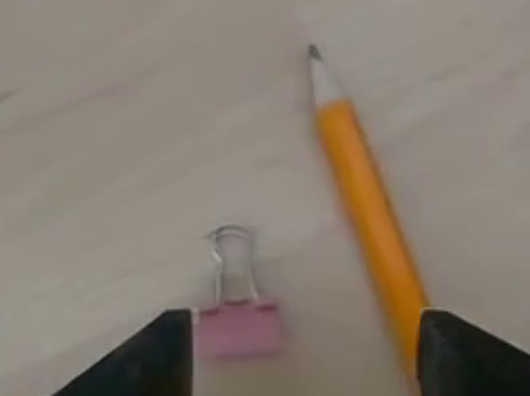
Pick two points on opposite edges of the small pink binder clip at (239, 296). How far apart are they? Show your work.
Real span ≈ 2.5 cm
Endpoints: (239, 227), (239, 356)
Apparent span = 356 − 227 = 129 px
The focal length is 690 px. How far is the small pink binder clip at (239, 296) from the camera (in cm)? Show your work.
Depth = focal length × real span ÷ apparent span = 690 × 2.5 ÷ 129 = 13.4 cm
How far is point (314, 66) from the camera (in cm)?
14.1
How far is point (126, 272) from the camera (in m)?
0.135
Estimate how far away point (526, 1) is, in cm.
14.3
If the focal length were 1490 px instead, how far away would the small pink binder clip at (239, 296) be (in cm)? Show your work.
Depth = focal length × real span ÷ apparent span = 1490 × 2.5 ÷ 129 = 28.9 cm
